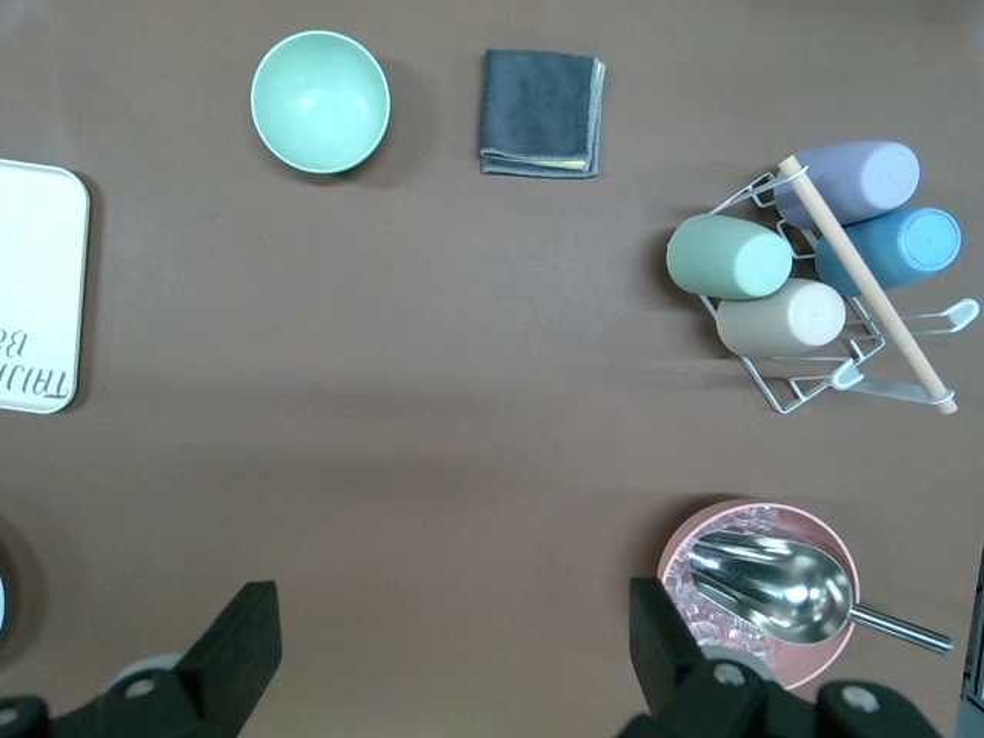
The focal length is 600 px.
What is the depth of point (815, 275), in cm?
62.9
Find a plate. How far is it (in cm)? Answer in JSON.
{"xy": [42, 199], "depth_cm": 63.1}
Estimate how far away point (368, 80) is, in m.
0.593
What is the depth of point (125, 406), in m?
0.656
